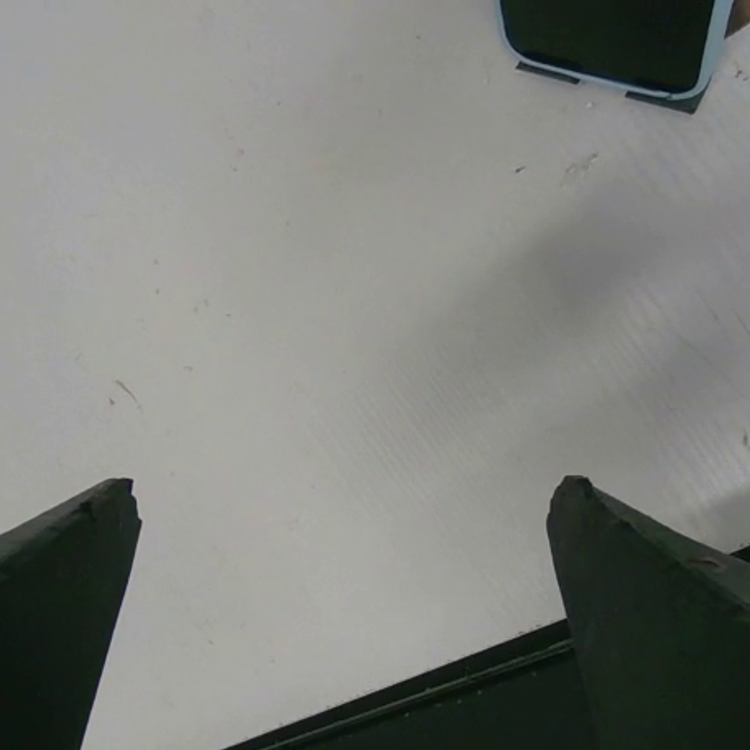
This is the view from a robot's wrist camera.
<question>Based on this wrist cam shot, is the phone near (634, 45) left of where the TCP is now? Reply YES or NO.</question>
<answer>NO.</answer>
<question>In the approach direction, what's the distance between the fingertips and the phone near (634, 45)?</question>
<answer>Around 6.2 in.</answer>
